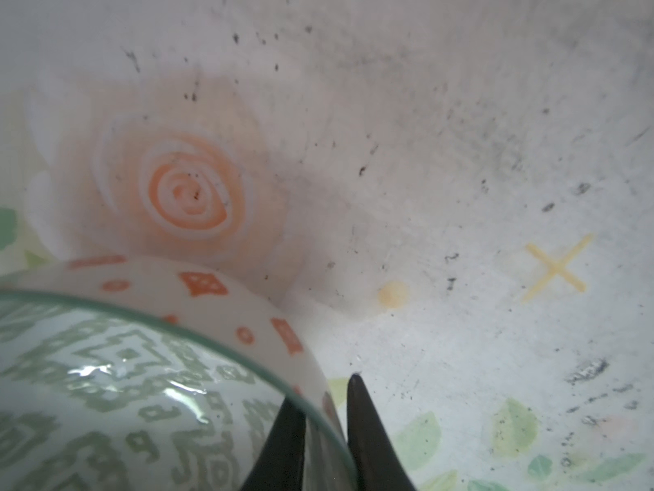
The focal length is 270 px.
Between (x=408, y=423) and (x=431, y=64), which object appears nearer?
(x=431, y=64)

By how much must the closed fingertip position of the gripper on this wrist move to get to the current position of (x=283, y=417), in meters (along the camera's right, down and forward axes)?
(-0.011, -0.004, -0.019)

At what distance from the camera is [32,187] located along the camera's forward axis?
0.092m

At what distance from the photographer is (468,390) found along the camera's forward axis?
132mm

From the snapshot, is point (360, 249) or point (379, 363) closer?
point (360, 249)

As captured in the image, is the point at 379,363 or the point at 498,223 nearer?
the point at 498,223

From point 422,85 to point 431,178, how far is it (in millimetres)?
27

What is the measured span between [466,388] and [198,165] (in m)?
0.145

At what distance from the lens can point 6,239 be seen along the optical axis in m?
0.100

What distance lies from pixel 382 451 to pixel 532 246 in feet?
0.283

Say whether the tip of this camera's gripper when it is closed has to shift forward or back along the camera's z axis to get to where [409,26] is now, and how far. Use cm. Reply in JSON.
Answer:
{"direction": "back", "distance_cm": 2.0}

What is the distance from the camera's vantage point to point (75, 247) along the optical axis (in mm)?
101

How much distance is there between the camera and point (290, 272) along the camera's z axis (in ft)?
0.348

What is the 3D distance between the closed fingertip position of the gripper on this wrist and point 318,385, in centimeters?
1.5

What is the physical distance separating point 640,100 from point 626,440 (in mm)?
163

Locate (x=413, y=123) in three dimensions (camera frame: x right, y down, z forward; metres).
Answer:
(0.027, -0.036, 0.085)

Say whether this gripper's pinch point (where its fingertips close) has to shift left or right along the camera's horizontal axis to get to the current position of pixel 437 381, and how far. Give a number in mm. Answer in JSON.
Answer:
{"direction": "right", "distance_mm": 52}

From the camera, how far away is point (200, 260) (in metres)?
0.104

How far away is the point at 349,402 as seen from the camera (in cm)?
8.3

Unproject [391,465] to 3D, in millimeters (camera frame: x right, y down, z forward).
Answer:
(14, 45, 62)

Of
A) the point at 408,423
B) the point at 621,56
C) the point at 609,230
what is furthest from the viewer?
the point at 408,423

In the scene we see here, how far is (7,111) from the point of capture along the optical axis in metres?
0.083

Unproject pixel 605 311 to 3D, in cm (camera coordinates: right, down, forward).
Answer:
(11.6, 2.6, 11.5)

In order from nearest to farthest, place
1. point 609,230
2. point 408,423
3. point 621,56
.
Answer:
point 621,56 < point 609,230 < point 408,423

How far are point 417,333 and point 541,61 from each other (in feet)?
0.317

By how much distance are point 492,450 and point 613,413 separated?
6.0 cm

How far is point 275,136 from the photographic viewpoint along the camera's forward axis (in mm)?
87
